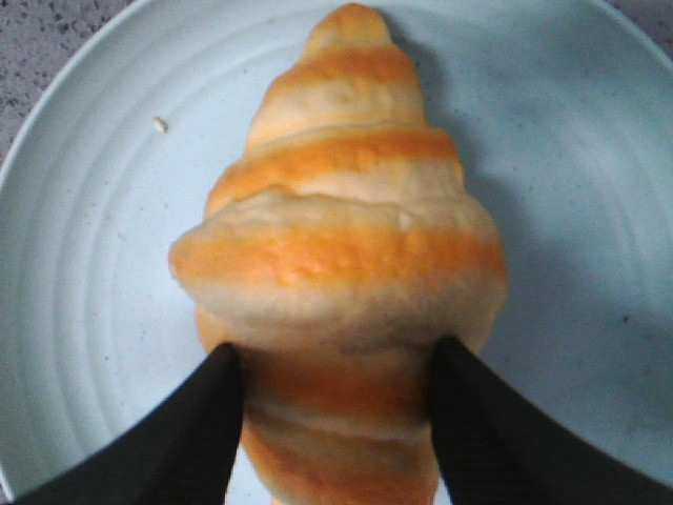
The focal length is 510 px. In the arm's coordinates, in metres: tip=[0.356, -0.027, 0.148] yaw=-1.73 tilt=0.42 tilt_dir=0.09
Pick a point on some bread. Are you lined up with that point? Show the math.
Bread: pixel (341, 263)
Spot straight below the gripper: (343, 381)
Error right in the picture ≈ 0.002 m
Error up in the picture ≈ 0.027 m
Picture right, in the arm's axes = (cos(yaw), sin(yaw)) = (cos(-1.73), sin(-1.73)) = (-0.159, -0.987)
Picture up, in the arm's axes = (-sin(yaw), cos(yaw)) = (0.987, -0.159)
Move = error right * picture right + error up * picture up = 0.002 * (-0.159, -0.987) + 0.027 * (0.987, -0.159) = (0.026, -0.006) m
Goal = tip + move = (0.356, -0.027) + (0.026, -0.006) = (0.382, -0.033) m
Length of the move = sqrt(0.026^2 + (-0.006)^2) = 0.027 m
Lined up (within 0.02 m)? 0.027 >= 0.02, so no
